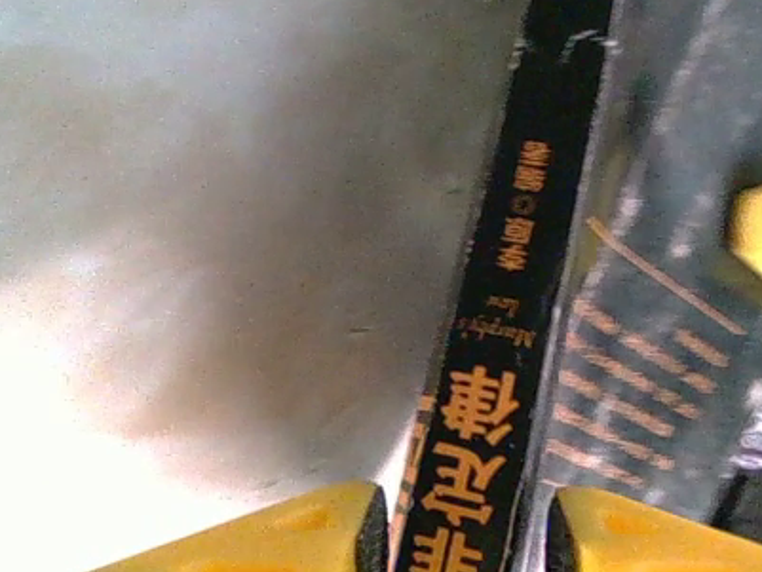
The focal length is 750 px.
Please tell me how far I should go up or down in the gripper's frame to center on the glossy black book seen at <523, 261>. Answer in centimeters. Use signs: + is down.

-2.7

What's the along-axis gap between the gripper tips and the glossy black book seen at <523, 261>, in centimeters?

1.9

